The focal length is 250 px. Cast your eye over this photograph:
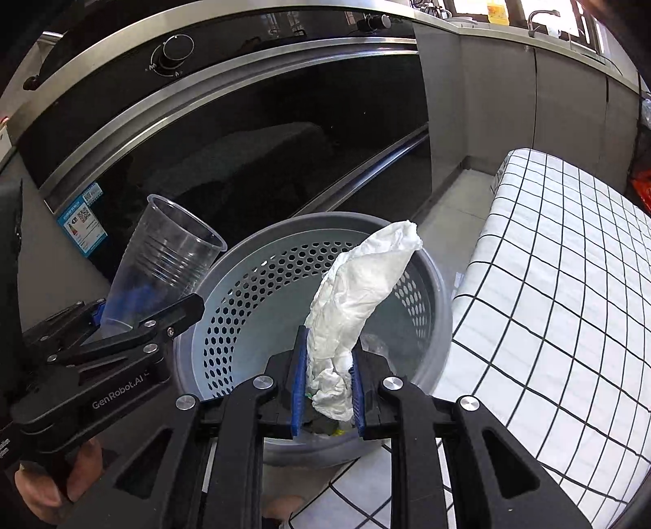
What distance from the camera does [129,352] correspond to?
75 mm

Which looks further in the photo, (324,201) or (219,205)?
(324,201)

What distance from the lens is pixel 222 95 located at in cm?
25.0

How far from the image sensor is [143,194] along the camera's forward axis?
241 mm

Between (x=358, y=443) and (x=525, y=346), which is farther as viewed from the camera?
(x=525, y=346)

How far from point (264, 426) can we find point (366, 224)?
0.776 ft

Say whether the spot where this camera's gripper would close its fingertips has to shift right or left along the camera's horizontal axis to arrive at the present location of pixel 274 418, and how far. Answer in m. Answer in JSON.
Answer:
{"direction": "left", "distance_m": 0.017}

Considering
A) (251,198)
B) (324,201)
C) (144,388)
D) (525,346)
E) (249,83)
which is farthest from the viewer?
(324,201)

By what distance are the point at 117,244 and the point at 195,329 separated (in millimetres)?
162

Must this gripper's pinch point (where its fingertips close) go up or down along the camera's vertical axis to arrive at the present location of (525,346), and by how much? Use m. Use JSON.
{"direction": "down", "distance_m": 0.020}

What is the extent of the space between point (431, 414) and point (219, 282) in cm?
27.6

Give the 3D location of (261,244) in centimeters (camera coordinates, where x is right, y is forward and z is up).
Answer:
(-8.2, 30.6, 4.2)

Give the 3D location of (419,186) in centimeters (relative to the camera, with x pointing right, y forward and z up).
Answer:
(30.9, 76.0, 30.6)

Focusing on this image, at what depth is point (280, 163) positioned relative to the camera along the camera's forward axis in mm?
375

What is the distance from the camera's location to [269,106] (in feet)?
1.018

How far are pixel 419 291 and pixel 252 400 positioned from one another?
19.6 cm

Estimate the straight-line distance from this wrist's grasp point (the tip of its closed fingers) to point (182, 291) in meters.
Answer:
0.103

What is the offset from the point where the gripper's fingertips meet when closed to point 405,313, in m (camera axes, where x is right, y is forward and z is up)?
(0.091, 0.152, -0.006)

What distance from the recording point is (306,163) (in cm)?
41.3

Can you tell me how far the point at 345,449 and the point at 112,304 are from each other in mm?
182

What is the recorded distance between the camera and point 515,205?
0.839 ft

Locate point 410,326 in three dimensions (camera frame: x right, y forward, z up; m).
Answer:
(0.095, 0.270, -0.055)

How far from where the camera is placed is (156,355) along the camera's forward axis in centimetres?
8.3

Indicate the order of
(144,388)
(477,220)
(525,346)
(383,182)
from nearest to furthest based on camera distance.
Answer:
(144,388), (525,346), (383,182), (477,220)

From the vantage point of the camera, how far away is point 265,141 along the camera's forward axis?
1.102 ft

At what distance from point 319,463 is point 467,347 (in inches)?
5.38

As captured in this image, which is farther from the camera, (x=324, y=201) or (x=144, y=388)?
(x=324, y=201)
